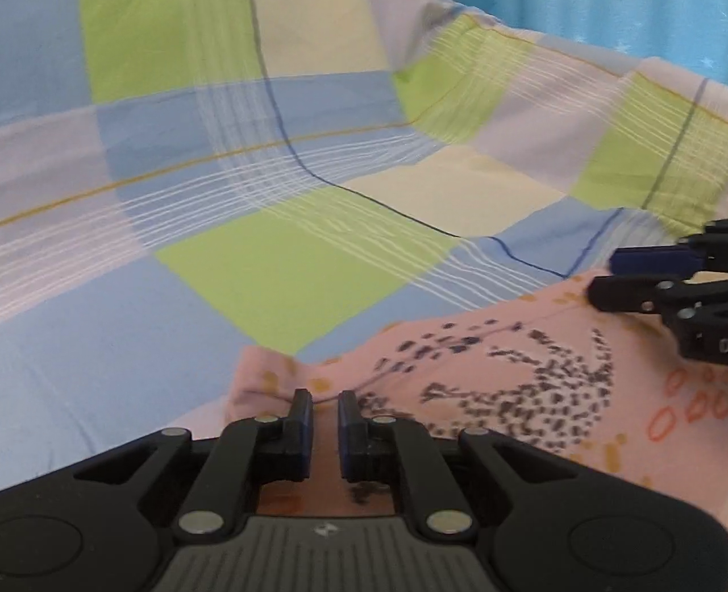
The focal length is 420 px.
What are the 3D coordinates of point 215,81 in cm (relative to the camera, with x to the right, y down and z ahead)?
(-13.9, -20.7, 35.1)

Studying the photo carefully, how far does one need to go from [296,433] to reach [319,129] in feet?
1.30

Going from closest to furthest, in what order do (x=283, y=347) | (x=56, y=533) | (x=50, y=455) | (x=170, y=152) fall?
1. (x=56, y=533)
2. (x=50, y=455)
3. (x=283, y=347)
4. (x=170, y=152)

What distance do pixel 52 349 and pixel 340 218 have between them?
0.23 m

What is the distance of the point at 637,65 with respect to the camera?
1.164 ft

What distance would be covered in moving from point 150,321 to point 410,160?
33.4cm

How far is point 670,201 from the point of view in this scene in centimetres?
35.2

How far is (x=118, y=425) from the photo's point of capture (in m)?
0.16

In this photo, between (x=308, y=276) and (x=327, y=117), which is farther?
(x=327, y=117)

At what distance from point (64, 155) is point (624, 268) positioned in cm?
39.7

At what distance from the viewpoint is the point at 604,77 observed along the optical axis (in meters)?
0.38

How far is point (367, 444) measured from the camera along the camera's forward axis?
0.11 metres

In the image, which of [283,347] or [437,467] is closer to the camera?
[437,467]

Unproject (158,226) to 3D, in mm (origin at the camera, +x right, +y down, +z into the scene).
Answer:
(-163, -56, 307)

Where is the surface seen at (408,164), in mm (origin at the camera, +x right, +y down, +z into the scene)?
(51, -144, 449)

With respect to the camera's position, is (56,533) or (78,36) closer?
(56,533)

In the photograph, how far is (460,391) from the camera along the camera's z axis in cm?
16.1

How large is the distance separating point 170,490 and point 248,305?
0.577ft

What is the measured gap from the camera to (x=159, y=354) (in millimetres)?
203

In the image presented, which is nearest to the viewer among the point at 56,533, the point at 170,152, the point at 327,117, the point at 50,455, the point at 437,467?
the point at 56,533

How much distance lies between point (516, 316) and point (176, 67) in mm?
349

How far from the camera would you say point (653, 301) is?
6.81 inches

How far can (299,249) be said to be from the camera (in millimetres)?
296
